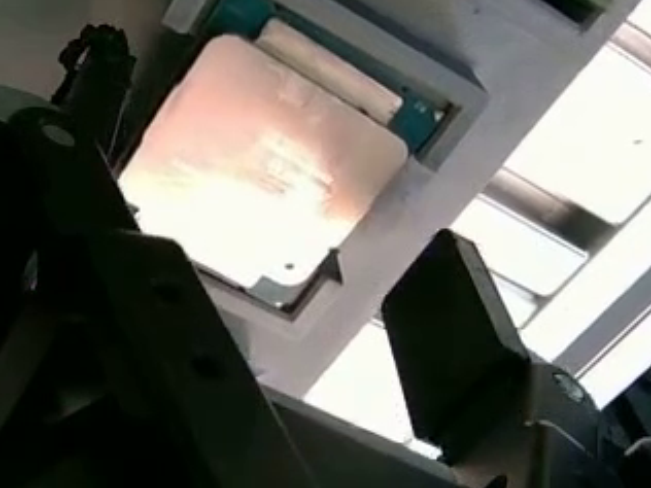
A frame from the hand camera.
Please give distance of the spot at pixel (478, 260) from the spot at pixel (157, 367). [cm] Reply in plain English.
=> The direct distance between the spot at pixel (478, 260) and the spot at pixel (157, 367) works out to 9.0 centimeters.
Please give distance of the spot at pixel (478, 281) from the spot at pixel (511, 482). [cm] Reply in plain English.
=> The direct distance between the spot at pixel (478, 281) and the spot at pixel (511, 482) works out to 5.1 centimeters.
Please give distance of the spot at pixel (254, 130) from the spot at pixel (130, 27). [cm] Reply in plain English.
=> The direct distance between the spot at pixel (254, 130) and the spot at pixel (130, 27) works out to 3.1 centimeters.
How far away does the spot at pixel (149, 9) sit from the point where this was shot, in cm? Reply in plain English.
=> The camera sees the spot at pixel (149, 9) at a depth of 14.5 centimeters.
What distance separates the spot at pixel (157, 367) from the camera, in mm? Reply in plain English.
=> The distance between the lens and the spot at pixel (157, 367) is 78 millimeters.
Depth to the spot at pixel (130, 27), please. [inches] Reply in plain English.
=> The distance from the camera to the spot at pixel (130, 27) is 5.8 inches.
